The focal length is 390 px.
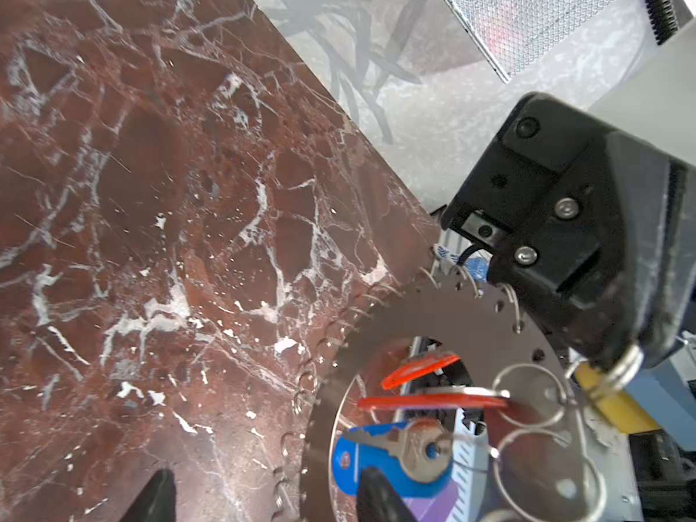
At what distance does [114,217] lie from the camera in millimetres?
292

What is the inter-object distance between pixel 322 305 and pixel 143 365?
207 mm

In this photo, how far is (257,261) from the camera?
38.7 cm

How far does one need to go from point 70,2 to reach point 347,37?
16.55 inches

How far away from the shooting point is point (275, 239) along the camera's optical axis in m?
0.418

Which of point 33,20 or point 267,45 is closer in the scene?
point 33,20

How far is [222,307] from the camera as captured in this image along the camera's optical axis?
33.6cm

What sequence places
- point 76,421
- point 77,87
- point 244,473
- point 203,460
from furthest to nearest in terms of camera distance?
point 77,87, point 244,473, point 203,460, point 76,421

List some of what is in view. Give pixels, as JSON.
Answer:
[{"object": "keyring", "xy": [387, 321]}, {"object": "blue key", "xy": [351, 465]}, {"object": "red key", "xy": [429, 403]}]

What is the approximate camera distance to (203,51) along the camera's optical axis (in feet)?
1.497

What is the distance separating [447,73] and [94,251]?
57.4 centimetres

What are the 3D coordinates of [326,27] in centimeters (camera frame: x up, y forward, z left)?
(35.5, 64.9, 4.0)

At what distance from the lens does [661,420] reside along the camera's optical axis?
2.361 feet

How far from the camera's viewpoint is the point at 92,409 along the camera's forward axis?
23.0cm

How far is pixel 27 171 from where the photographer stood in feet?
0.833

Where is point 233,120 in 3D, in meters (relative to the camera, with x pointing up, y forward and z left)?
(0.155, 0.446, 0.137)

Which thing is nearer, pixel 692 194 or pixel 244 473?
pixel 692 194

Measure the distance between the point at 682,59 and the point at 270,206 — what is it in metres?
0.335
